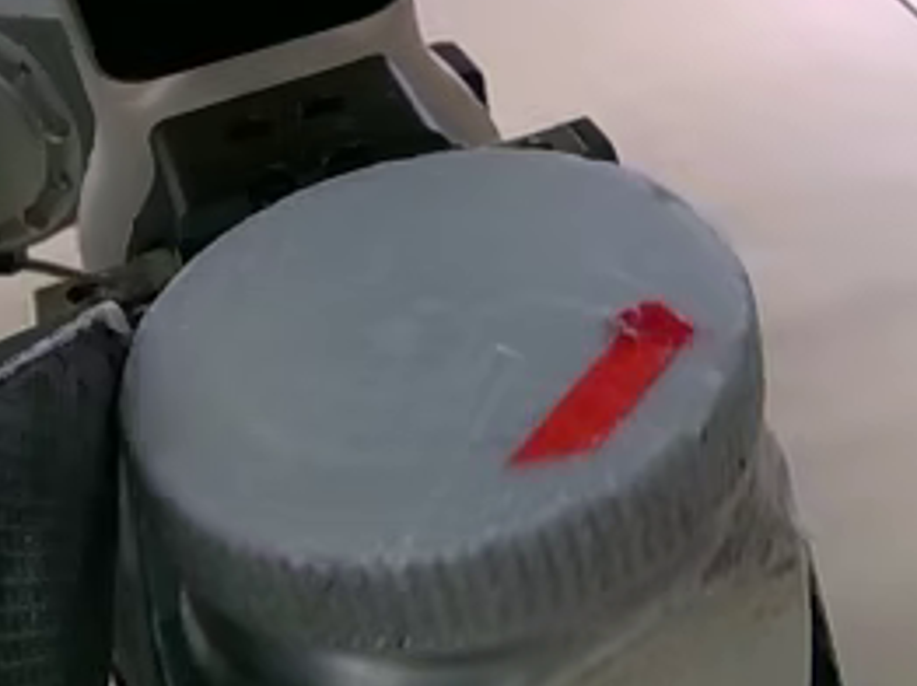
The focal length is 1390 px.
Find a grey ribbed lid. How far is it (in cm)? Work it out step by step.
Pixel: (348, 372)
Endpoints: (124, 400), (761, 400)
Apparent size = 761 - 124 = 637 px
Physical size ≈ 4.3 cm
Depth = focal length * physical size / apparent size = 1390 * 4.3 / 637 = 9.4 cm
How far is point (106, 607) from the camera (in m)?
0.090
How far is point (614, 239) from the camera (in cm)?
10.2
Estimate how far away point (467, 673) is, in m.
0.080
